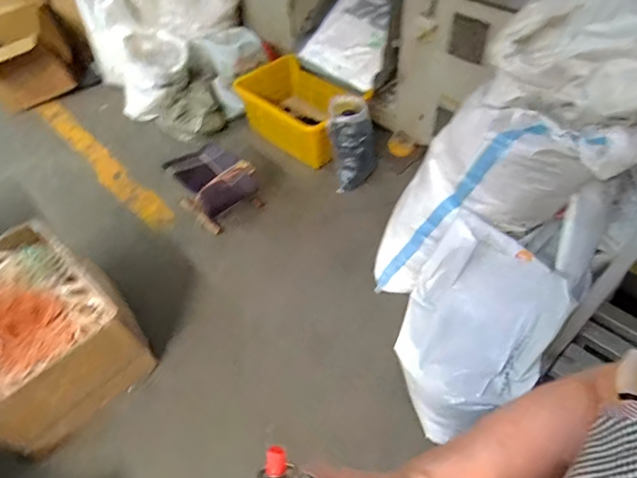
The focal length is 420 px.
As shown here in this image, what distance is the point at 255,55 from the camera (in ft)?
6.61

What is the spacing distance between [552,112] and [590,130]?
10.1cm

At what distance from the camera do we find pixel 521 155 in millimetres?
1081

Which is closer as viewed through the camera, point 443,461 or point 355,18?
point 443,461

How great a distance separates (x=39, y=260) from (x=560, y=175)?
1556mm

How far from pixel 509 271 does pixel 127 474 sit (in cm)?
122.5

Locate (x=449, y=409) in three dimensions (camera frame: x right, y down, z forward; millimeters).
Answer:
(355, 462, 1147)

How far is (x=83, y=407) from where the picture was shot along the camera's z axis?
1.27 metres

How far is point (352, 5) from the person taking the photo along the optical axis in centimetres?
207.1

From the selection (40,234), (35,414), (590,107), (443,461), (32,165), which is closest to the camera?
(443,461)

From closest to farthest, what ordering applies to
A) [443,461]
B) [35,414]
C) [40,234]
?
[443,461], [35,414], [40,234]

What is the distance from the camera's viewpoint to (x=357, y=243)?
5.575 feet

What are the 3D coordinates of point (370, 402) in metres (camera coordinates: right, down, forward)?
(0.167, 0.525, 1.360)

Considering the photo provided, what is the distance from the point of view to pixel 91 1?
2081 mm

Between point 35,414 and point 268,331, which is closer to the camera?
point 35,414

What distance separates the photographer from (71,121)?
2.04 meters

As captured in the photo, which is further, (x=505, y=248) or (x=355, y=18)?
(x=355, y=18)

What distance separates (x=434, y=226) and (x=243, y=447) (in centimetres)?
91.0

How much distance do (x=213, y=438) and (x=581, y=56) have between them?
144.1cm

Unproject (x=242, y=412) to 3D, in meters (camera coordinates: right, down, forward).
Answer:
(-0.239, 0.546, 1.333)

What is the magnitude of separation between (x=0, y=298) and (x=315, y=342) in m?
0.98

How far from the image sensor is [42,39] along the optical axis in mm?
2201

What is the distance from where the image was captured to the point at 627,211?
118.8cm
